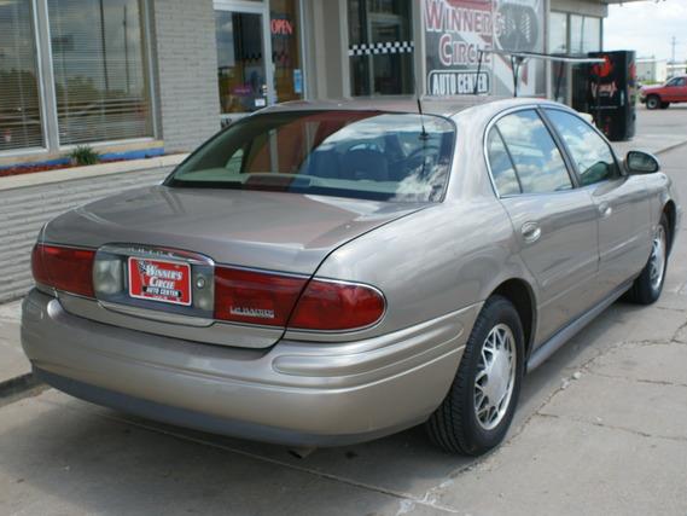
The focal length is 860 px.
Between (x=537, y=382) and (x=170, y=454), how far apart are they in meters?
2.09

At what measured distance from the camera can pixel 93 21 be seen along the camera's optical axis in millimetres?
7627

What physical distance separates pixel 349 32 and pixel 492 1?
11.4 ft

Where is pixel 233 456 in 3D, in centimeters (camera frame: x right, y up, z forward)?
(-50, -90, 388)

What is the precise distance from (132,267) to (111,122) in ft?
16.3

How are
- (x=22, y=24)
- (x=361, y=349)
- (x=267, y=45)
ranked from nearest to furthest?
(x=361, y=349), (x=22, y=24), (x=267, y=45)

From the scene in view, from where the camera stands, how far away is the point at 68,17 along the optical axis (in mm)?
7391

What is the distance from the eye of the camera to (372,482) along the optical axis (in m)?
3.62

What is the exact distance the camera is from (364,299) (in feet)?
9.95

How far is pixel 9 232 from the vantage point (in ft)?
21.2

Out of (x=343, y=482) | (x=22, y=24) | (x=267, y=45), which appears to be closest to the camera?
(x=343, y=482)

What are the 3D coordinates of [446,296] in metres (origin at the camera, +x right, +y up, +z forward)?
(0.40, -0.15, 3.35)

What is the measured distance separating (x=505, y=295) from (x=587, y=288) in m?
0.99

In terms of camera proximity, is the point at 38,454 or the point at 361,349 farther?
the point at 38,454

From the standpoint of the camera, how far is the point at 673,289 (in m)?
6.84

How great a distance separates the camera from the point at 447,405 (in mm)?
3577

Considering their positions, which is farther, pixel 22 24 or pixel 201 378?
pixel 22 24

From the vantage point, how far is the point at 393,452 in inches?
153

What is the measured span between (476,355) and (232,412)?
3.59 feet

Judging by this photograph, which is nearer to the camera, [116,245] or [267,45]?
[116,245]

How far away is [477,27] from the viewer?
1323 centimetres

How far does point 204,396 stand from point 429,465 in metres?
1.17

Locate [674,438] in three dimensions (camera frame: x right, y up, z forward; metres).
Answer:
(1.55, -0.84, 4.03)
